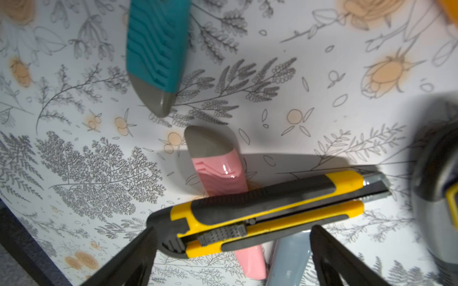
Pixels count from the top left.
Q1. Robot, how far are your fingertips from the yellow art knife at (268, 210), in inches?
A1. 1

